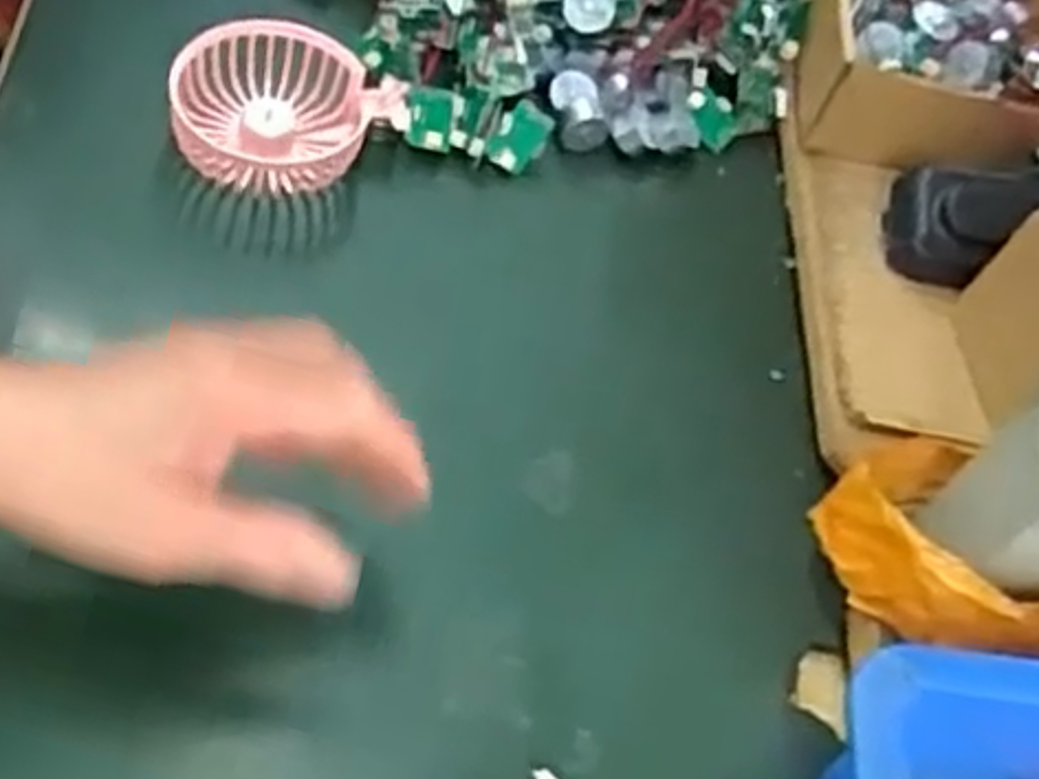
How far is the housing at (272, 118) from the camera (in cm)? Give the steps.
Opposite edges: (168, 109), (405, 109)
Actual size ≈ 10.9 cm
Size in pixels = 405 - 168 = 237 px
Focal length ≈ 1360 px
Depth = focal length · actual size / size in pixels = 1360 · 10.9 / 237 = 62.5 cm
